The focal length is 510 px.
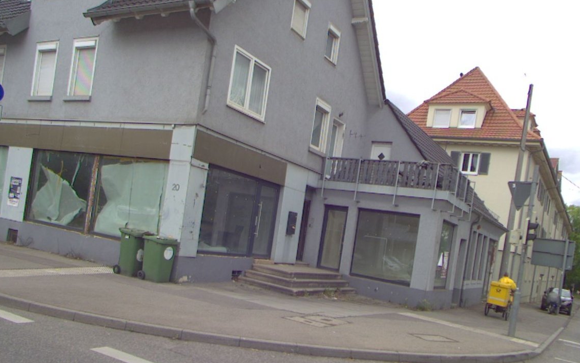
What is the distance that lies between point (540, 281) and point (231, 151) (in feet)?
141

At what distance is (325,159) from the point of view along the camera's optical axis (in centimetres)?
1728

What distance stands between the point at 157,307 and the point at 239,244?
8.22 m

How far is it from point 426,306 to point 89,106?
11.1 meters

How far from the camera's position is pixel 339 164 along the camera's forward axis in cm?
1702

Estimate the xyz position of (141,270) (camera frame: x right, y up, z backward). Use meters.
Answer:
(-3.36, -1.95, -11.34)

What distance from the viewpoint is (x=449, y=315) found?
14170 millimetres

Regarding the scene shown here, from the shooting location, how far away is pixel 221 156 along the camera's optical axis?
12805 mm

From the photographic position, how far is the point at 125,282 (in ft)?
34.4

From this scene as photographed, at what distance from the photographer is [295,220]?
51.8 ft

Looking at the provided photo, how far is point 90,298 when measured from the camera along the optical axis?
26.2 ft

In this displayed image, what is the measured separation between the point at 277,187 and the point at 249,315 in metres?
7.24

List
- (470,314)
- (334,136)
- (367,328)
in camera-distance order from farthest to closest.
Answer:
1. (334,136)
2. (470,314)
3. (367,328)

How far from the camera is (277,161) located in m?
15.0

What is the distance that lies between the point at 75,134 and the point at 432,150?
13692 millimetres

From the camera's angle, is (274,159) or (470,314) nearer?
(274,159)

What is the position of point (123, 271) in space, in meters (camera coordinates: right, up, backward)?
(-3.87, -2.02, -11.66)

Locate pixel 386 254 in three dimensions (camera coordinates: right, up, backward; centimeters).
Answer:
(366, -264, -1888)

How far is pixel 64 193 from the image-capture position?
48.4 feet

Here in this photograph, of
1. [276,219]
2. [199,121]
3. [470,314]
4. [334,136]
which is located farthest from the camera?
[334,136]

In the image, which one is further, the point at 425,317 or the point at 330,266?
the point at 330,266

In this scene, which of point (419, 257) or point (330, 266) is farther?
point (330, 266)

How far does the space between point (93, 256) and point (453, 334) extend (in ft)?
30.2
